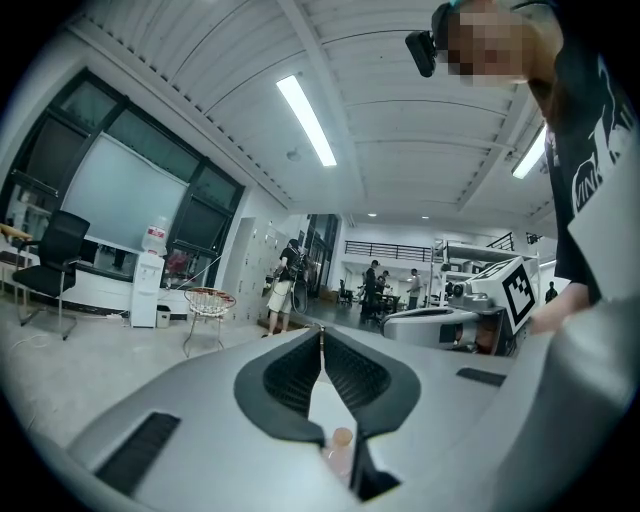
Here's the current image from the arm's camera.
### Is the point at (183,208) less than 0.8m from the camera?
(A) Yes (B) No
(B)

### Is the point at (261,295) less than 1.2m from the camera?
(A) Yes (B) No
(B)

### Is the point at (241,325) less than 0.9m from the camera?
(A) No (B) Yes
(A)

### Is the point at (393,163) less than 1m from the camera?
(A) No (B) Yes
(A)

